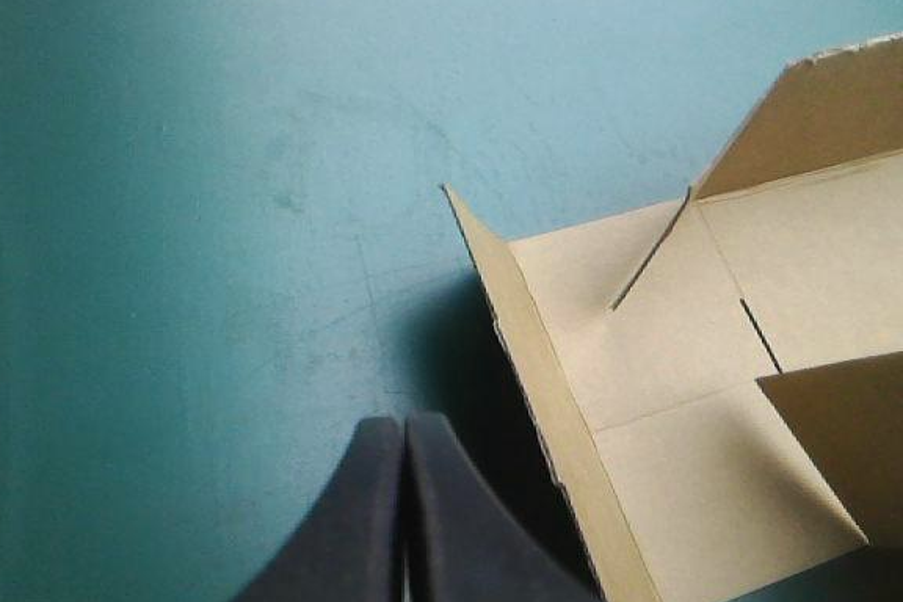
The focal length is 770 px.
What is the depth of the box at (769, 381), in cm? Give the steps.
Actual size ≈ 18.2 cm
Edge pixels: (697, 180), (832, 558)
Size in pixels = √((832 - 697)² + (558 - 180)²) = 401 px
Depth = focal length · actual size / size in pixels = 770 · 18.2 / 401 = 34.9 cm
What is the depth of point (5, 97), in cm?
38.2
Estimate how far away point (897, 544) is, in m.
0.339
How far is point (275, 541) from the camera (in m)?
0.316
